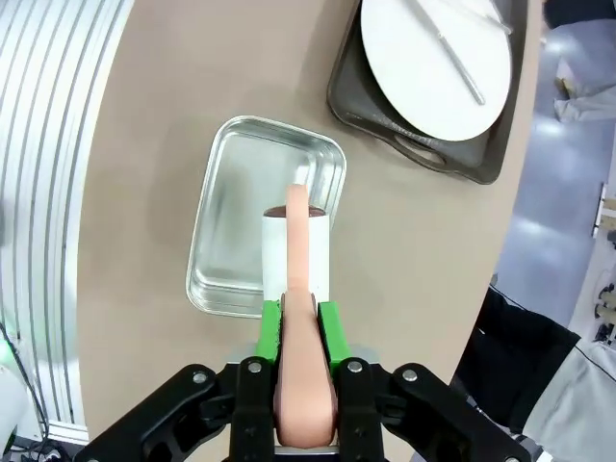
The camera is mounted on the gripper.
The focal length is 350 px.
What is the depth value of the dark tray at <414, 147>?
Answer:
41 cm
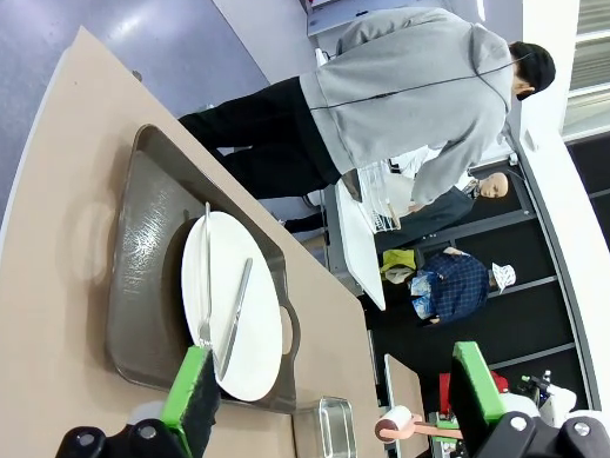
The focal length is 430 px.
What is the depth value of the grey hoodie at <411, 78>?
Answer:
114 cm
